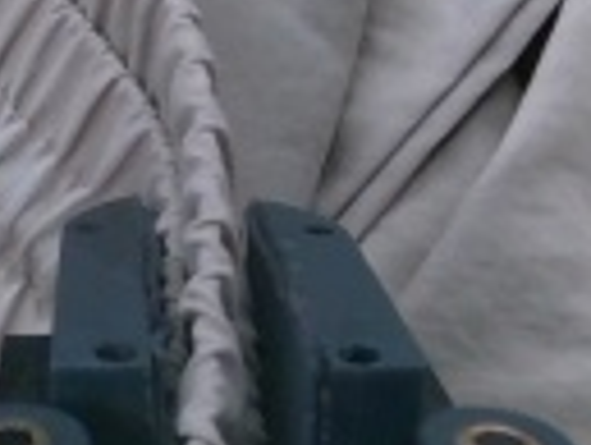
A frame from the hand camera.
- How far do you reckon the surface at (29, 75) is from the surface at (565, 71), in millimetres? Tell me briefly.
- roughly 83 mm
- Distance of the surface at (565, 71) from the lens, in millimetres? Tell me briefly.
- I'd say 162 mm.
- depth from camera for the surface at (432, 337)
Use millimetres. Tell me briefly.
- Close to 135 mm.
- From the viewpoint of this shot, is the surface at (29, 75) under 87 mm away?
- no
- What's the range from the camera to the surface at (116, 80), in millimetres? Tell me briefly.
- I'd say 145 mm.
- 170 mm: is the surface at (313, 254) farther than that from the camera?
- no
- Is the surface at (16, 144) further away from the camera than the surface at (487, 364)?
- yes
